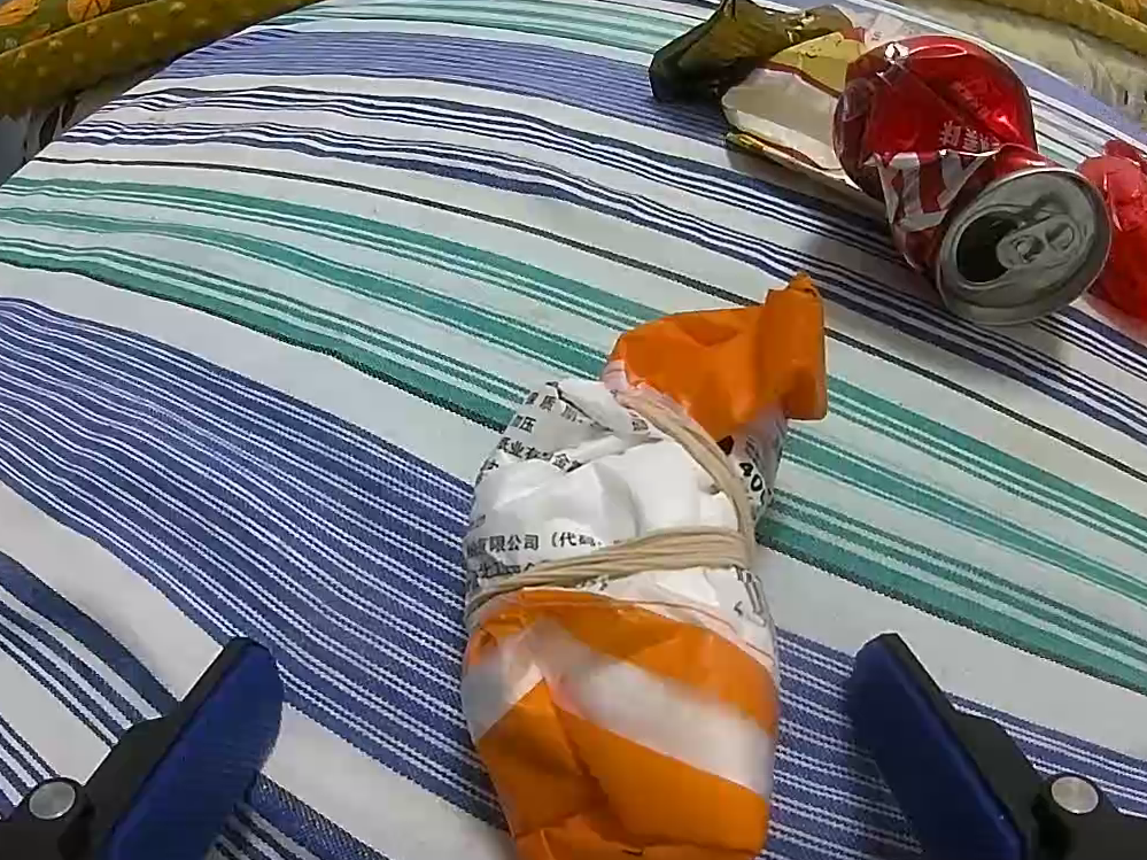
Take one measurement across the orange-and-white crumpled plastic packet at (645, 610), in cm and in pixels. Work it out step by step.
True span ≈ 4.0 cm
Endpoints: (468, 586), (773, 628)
Apparent span = √((773 − 468)² + (628 − 586)²) = 308 px
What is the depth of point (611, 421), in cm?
10.2
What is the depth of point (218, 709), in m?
0.086
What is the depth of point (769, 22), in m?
0.198
